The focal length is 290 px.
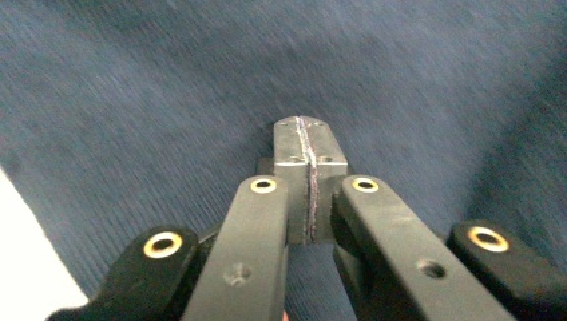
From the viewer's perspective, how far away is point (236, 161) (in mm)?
159

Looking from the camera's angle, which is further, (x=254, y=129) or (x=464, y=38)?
(x=464, y=38)

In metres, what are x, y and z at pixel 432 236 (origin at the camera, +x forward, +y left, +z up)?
(0.061, -0.032, -0.016)

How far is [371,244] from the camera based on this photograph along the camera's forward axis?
0.06m

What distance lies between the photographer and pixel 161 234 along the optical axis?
0.06 metres

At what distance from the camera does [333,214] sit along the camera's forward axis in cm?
9.1

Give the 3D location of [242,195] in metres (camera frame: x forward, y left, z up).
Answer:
(0.077, 0.010, -0.010)

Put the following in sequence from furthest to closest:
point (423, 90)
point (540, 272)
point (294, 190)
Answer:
point (423, 90)
point (294, 190)
point (540, 272)

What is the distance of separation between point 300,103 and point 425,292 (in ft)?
0.46

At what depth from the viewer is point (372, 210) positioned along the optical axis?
0.07 m

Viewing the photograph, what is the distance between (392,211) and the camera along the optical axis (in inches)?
2.71

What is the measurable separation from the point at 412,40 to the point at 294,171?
0.564ft

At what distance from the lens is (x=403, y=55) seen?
201 mm

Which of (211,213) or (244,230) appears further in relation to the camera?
(211,213)

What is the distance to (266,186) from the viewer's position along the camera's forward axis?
3.31 inches

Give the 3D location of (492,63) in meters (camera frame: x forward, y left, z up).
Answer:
(0.204, -0.150, 0.069)

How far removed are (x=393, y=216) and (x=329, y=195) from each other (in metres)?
0.03

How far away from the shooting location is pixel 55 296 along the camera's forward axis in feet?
0.42

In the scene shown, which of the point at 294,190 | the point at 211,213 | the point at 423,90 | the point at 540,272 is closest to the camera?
the point at 540,272

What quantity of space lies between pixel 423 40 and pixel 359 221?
0.19m

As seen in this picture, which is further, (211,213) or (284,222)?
(211,213)

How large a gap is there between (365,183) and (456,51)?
183mm

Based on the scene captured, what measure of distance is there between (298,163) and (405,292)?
0.05 metres
